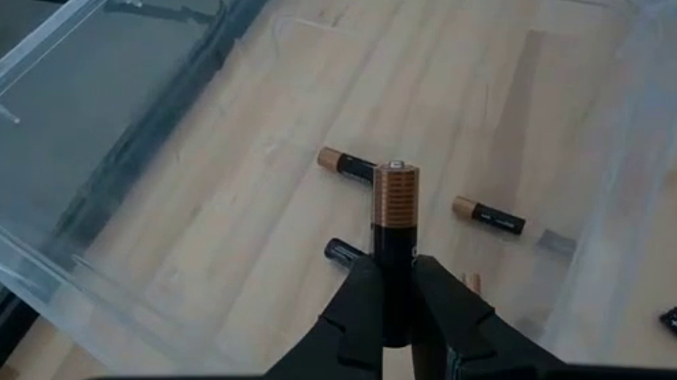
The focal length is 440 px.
Query: Let me know the length of the copper-topped black battery @ column 397, row 177. Answer in a sentence.
Result: It's about 4.0 centimeters long.
Query: The copper-topped black battery @ column 397, row 177 — depth? Tell me briefly.
Result: Estimated at 10.0 centimeters.
